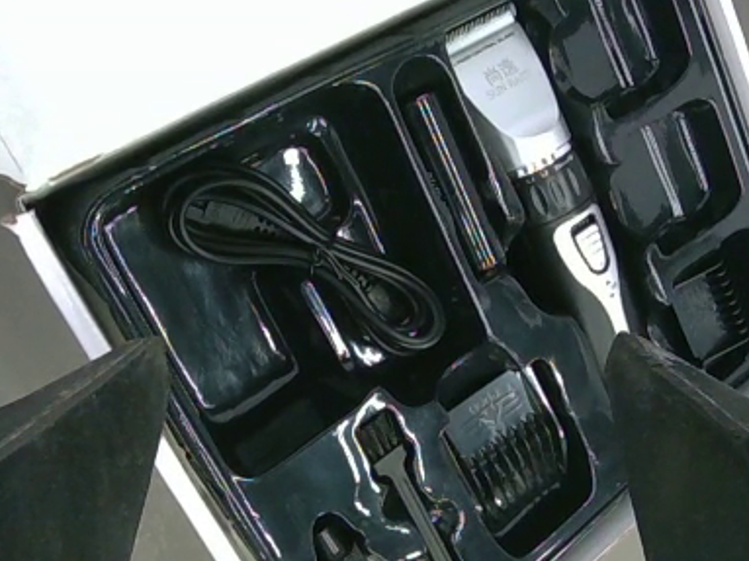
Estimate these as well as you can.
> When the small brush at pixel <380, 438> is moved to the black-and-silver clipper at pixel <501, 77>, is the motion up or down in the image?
up
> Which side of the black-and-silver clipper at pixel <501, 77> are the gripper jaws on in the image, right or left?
left
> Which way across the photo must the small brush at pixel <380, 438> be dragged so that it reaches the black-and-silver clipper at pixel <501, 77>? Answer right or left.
right
